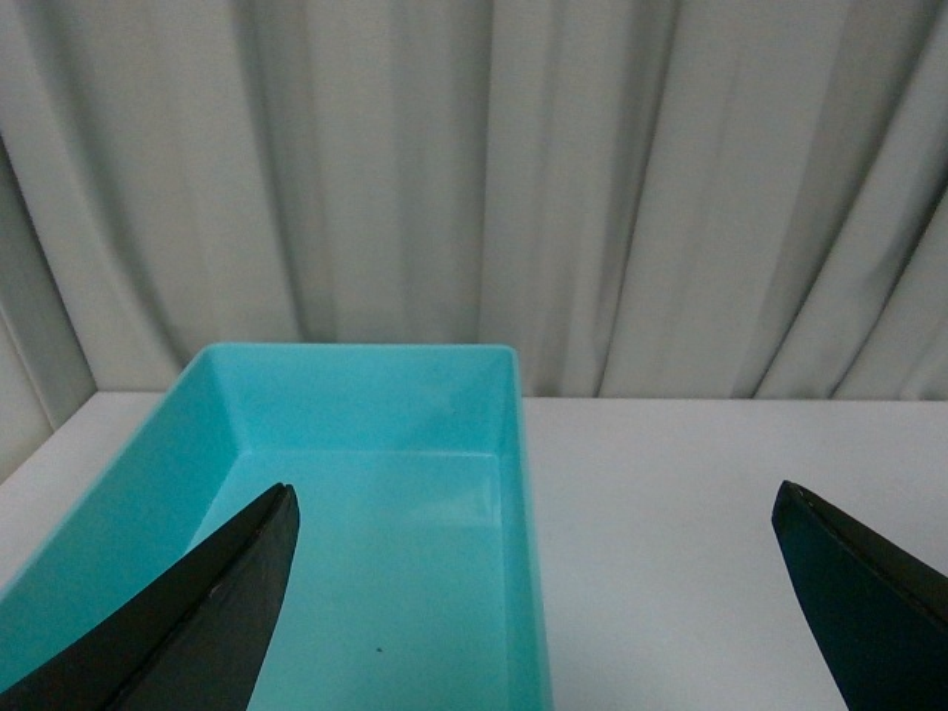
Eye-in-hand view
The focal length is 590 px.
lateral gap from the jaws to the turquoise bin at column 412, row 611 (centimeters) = left 4.7
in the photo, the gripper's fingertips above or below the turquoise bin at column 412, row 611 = above
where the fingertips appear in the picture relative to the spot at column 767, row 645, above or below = above
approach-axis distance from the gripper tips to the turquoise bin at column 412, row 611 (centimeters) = 16.5
